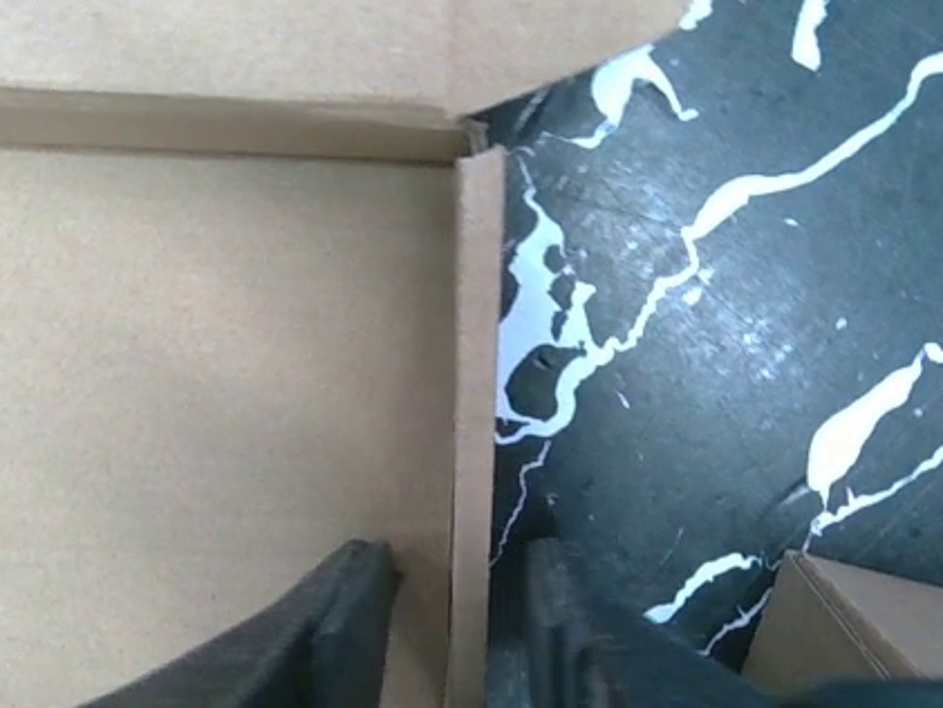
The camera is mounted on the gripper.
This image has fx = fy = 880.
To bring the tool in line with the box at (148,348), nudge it left.
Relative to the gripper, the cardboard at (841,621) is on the right.
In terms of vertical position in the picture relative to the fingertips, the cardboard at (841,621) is further down.
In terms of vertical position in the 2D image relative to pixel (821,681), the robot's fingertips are further up.
